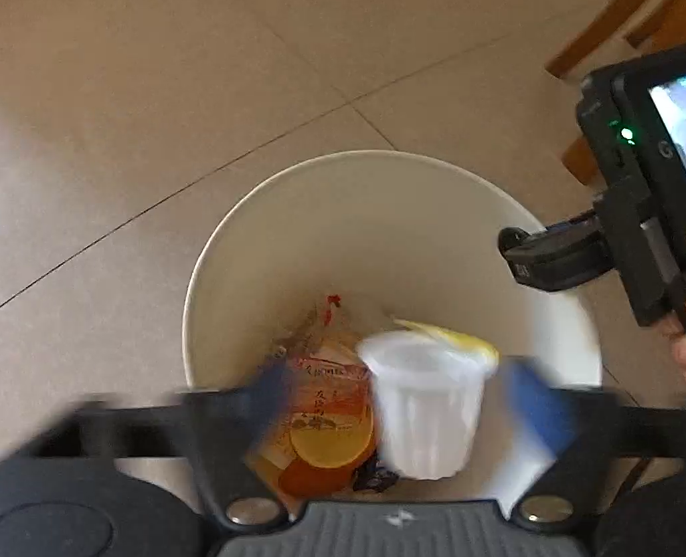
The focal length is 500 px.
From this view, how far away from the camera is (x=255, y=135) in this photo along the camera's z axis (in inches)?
25.43

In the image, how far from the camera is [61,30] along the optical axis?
696 millimetres

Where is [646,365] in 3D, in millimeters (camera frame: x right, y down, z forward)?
(397, 122, 567)

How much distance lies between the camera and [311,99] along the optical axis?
687 mm

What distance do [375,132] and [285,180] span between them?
412 mm

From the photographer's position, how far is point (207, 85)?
0.674 meters

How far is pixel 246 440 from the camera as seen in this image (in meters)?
0.085

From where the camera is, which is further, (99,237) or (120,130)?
(120,130)

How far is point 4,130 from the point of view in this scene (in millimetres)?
596

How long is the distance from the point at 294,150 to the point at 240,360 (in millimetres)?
363

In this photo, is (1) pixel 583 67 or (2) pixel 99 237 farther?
(1) pixel 583 67

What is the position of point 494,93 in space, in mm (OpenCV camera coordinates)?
(244, -303, 754)

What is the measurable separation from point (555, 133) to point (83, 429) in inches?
31.71

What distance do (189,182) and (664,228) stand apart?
0.555m

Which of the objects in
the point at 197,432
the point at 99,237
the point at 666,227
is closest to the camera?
the point at 197,432

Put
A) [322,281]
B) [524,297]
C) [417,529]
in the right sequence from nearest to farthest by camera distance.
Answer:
1. [417,529]
2. [524,297]
3. [322,281]

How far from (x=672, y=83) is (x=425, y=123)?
1.876 feet

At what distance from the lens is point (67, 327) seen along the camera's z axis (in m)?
0.500

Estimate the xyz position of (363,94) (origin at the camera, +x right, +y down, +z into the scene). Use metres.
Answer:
(0.026, -0.272, 0.706)

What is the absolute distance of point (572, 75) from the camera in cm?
82.2

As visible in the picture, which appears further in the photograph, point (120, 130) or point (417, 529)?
point (120, 130)

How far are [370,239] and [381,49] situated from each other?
501 millimetres

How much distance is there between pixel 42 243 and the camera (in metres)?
0.537
